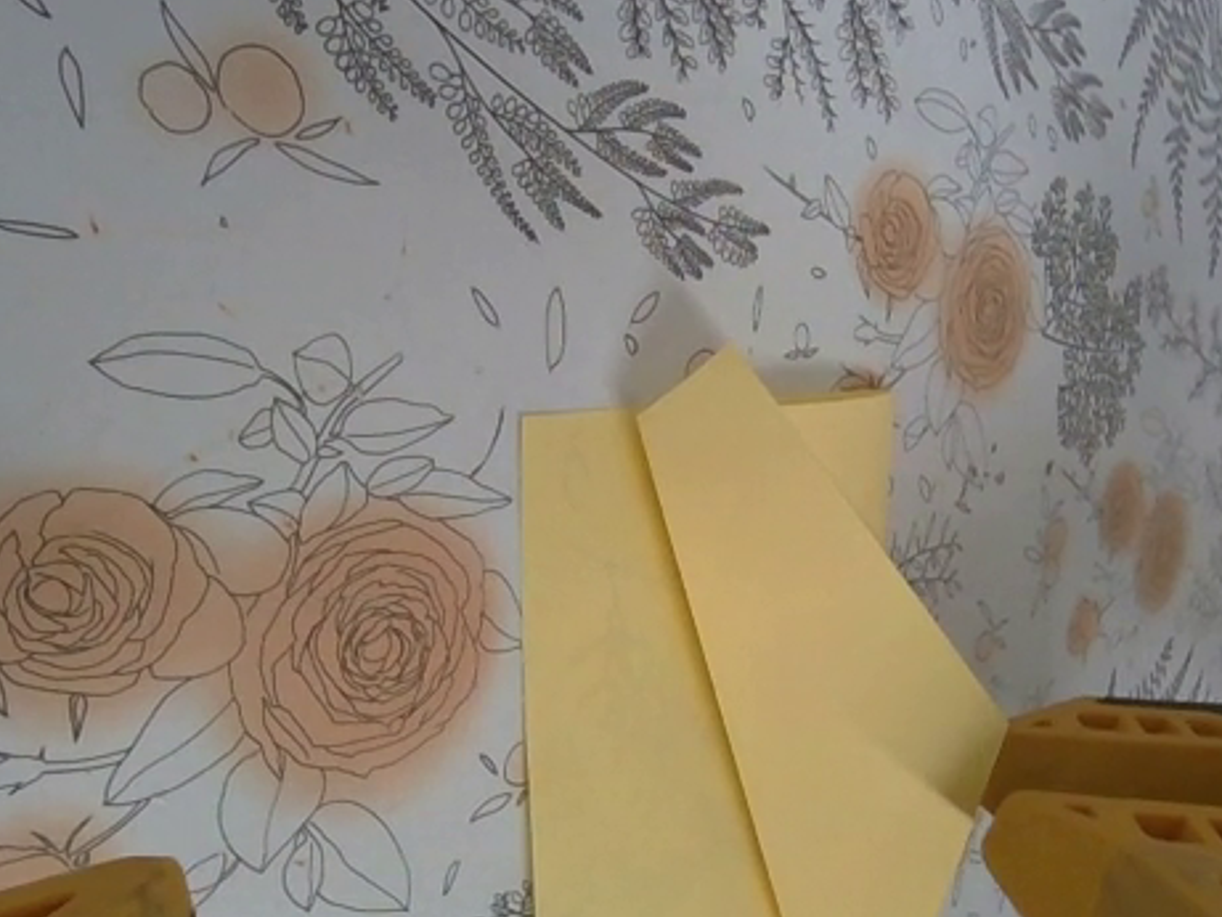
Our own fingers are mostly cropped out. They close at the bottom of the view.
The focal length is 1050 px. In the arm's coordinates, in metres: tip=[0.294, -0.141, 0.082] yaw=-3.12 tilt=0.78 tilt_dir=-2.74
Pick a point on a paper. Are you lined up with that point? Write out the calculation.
Paper: pixel (698, 756)
Going straight down, the gripper lands at: (287, 696)
Gap right in the image ≈ 0.082 m
Gap up in the image ≈ -0.034 m
Image right, in the arm's axes = (cos(yaw), sin(yaw)) = (cos(-3.12), sin(-3.12)) = (-1.000, -0.022)
Image up, in the arm's axes = (-sin(yaw), cos(yaw)) = (0.022, -1.000)
Move = gap right × image right + gap up × image up = 0.082 × (-1.000, -0.022) + (-0.034) × (0.022, -1.000) = (-0.083, 0.032) m
Goal = tip + move = (0.294, -0.141) + (-0.083, 0.032) = (0.211, -0.109) m
Distance to move = √((-0.083)² + 0.032²) = 0.089 m
Lined up (within 0.02 m)? 0.089 ≥ 0.02, so no
